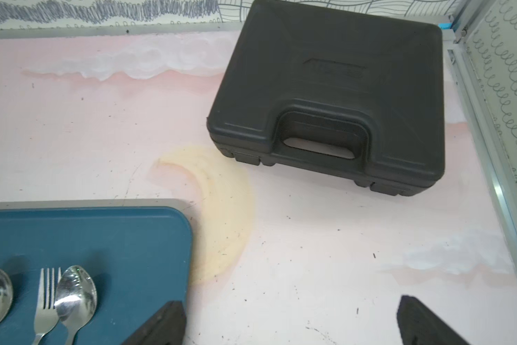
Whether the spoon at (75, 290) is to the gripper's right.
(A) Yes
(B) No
(B) No
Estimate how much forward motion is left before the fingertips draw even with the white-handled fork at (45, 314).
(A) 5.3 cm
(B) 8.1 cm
(B) 8.1 cm
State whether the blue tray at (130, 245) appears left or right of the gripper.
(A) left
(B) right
(A) left
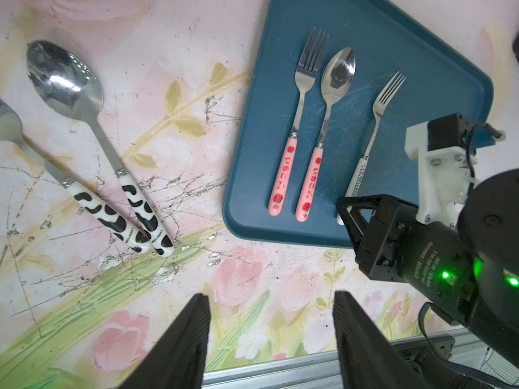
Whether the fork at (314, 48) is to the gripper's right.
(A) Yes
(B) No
(A) Yes
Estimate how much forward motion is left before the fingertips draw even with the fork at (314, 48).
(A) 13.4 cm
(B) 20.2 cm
(B) 20.2 cm
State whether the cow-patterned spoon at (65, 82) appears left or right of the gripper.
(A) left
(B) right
(A) left
